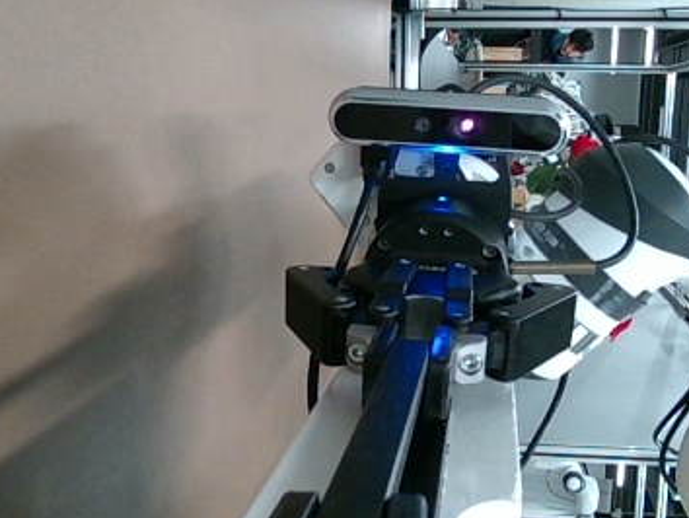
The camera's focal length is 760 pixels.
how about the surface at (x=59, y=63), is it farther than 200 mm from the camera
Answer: yes
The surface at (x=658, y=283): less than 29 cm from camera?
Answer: no
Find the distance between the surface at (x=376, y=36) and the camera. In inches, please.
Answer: About 47.2 in from the camera.
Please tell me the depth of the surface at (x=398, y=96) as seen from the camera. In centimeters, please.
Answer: About 33.5 cm from the camera.
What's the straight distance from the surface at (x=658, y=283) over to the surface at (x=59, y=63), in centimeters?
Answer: It's about 39.3 cm.
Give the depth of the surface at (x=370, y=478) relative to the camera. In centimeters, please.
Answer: Maybe 16.1 cm.
